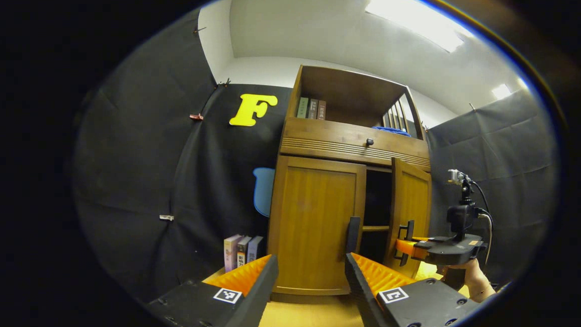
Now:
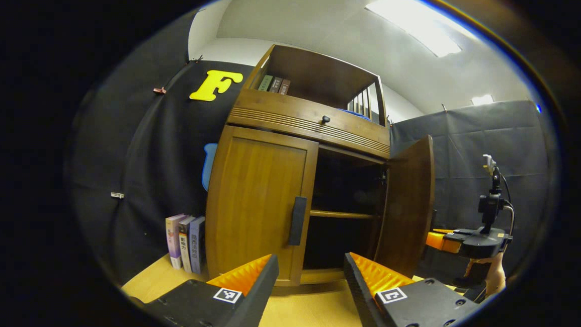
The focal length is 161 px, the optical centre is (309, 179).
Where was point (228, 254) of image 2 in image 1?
[287, 270]
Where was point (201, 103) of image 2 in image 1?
[242, 129]
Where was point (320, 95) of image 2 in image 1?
[355, 112]
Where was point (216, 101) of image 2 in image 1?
[257, 126]
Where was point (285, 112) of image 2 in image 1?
[332, 139]
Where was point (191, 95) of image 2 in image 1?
[231, 121]
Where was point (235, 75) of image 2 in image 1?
[269, 98]
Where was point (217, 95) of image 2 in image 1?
[257, 119]
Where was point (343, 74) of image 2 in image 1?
[375, 89]
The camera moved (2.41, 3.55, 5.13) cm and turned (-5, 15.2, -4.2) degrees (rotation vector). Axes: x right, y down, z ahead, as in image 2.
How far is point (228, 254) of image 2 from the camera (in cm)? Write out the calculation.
Same point in image 1: (287, 270)
Lens distortion: too large to triangulate
Depth by eye: about 36.0 cm
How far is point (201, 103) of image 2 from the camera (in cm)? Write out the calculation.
Same point in image 1: (242, 129)
Lens distortion: too large to triangulate
Depth by eye: about 68.6 cm
